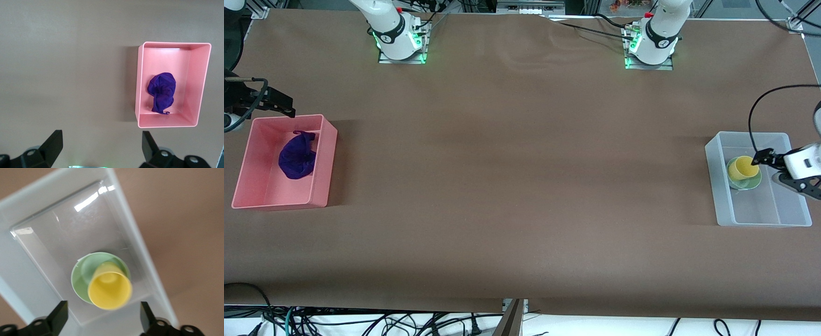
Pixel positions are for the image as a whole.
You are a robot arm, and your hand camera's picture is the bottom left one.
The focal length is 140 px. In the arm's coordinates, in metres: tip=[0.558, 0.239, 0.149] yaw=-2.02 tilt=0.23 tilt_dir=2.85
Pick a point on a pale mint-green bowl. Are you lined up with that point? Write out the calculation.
Pale mint-green bowl: at (82, 277)
Where the gripper would land: (105, 268)
Error right in the image ≈ -0.058 m
Error up in the image ≈ -0.043 m
Image right, in the arm's axes = (cos(yaw), sin(yaw)) = (cos(-2.02), sin(-2.02)) = (-0.434, -0.901)
Image up, in the arm's axes = (-sin(yaw), cos(yaw)) = (0.901, -0.434)
Move = error right · image right + error up · image up = -0.058 · (-0.434, -0.901) + (-0.043) · (0.901, -0.434) = (-0.014, 0.071) m
Target = tip + move = (0.558, 0.239) + (-0.014, 0.071) = (0.544, 0.310) m
Distance to move = √((-0.014)² + 0.071²) = 0.072 m
Lined up (within 0.02 m)? 0.072 ≥ 0.02, so no
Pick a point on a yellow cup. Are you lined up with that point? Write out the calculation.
Yellow cup: at (110, 287)
Where the gripper would land: (105, 268)
Error right in the image ≈ 0.009 m
Error up in the image ≈ -0.059 m
Image right, in the arm's axes = (cos(yaw), sin(yaw)) = (cos(-2.02), sin(-2.02)) = (-0.434, -0.901)
Image up, in the arm's axes = (-sin(yaw), cos(yaw)) = (0.901, -0.434)
Move = error right · image right + error up · image up = 0.009 · (-0.434, -0.901) + (-0.059) · (0.901, -0.434) = (-0.057, 0.017) m
Target = tip + move = (0.558, 0.239) + (-0.057, 0.017) = (0.501, 0.256) m
Distance to move = √((-0.057)² + 0.017²) = 0.059 m
Lined up (within 0.02 m)? 0.059 ≥ 0.02, so no
